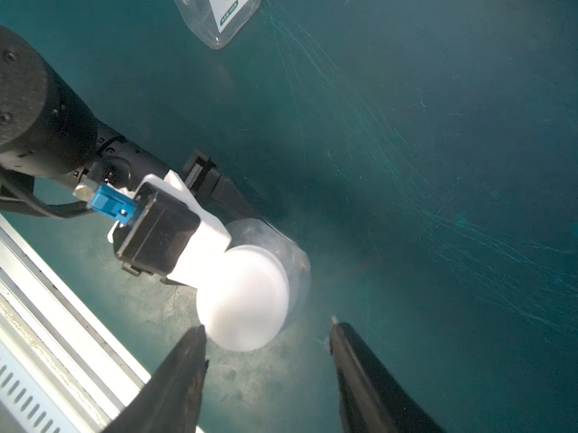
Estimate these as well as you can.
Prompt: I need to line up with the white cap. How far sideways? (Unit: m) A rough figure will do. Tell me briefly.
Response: From here, 0.01 m to the left.

